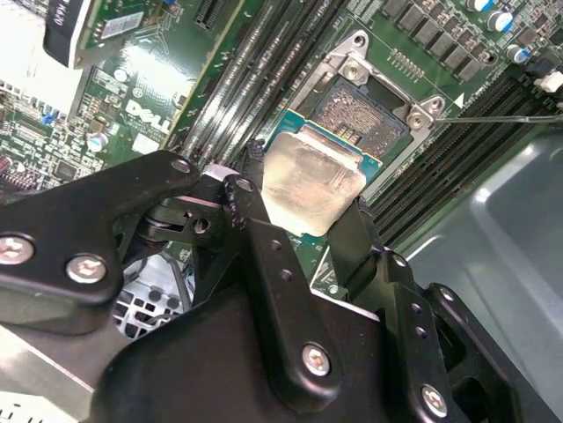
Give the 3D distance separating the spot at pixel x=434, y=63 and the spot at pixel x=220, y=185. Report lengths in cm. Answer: about 13.4cm
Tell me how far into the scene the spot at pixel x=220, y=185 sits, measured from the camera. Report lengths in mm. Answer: about 117mm
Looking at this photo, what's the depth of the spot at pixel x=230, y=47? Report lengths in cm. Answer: about 16.1cm
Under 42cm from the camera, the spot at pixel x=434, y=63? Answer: yep
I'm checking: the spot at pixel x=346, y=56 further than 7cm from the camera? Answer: yep
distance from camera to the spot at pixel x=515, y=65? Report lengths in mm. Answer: about 175mm
